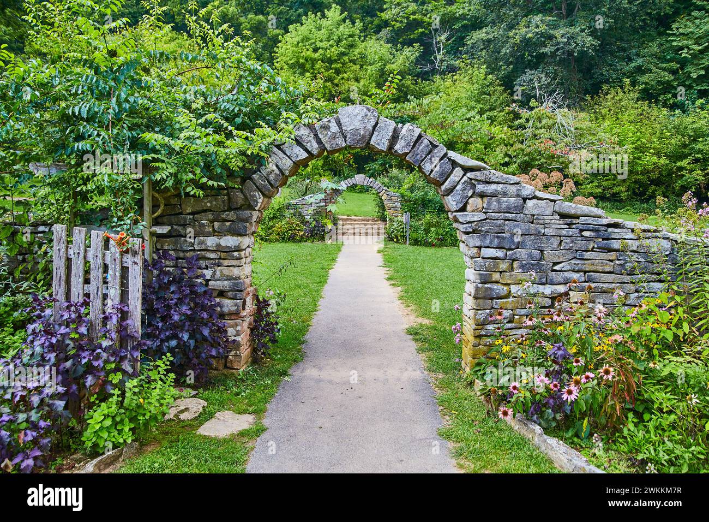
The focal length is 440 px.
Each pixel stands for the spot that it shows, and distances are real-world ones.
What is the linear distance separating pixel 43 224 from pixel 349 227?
51.0 feet

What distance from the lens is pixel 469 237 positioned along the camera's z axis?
17.3 ft

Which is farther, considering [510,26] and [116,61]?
[510,26]

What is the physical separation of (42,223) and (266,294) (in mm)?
3010

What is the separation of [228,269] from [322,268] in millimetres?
7575

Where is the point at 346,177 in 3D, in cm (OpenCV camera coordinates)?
(-31, -310, 1648)

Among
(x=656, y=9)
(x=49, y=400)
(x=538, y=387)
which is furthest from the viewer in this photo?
(x=656, y=9)

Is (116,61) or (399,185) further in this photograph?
(399,185)

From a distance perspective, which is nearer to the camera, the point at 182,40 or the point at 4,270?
the point at 4,270

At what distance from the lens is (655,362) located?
4043mm

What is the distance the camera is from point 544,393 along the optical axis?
13.4 feet

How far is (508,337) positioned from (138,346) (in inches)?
155

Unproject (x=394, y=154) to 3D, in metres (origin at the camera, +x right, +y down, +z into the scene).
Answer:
(0.49, -1.31, 5.48)

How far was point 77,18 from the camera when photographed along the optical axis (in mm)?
4543

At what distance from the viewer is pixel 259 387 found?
17.3 ft

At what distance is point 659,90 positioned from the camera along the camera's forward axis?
2273 cm

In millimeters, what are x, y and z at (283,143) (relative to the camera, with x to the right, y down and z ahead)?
(-834, -1378, 5215)

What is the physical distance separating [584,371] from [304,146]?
3.77 metres

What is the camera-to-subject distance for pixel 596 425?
4.01 m

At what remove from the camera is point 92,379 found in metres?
3.45

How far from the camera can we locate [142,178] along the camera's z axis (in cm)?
483

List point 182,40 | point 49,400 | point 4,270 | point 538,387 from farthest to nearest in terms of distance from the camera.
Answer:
point 182,40 > point 4,270 > point 538,387 > point 49,400

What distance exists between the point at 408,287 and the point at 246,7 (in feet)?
96.9
